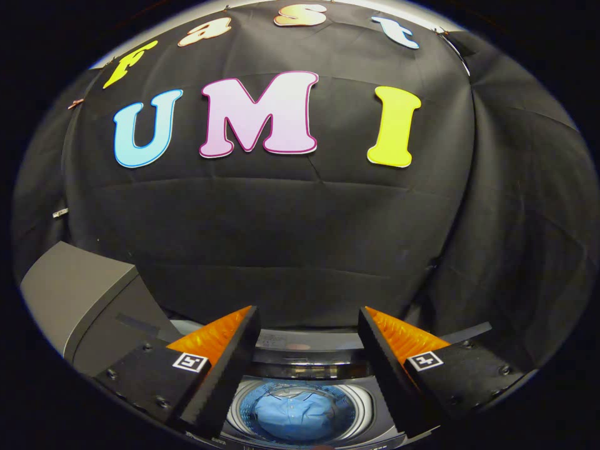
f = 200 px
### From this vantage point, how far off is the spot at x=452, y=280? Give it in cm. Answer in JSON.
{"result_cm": 59.9}

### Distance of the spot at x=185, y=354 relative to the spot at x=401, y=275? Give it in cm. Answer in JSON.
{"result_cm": 77.7}

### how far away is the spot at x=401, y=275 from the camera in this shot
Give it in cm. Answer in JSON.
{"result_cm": 68.1}

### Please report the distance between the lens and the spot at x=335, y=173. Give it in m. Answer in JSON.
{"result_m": 0.537}

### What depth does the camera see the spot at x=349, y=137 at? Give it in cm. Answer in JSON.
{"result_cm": 49.3}

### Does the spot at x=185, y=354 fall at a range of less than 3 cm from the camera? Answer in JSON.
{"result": false}

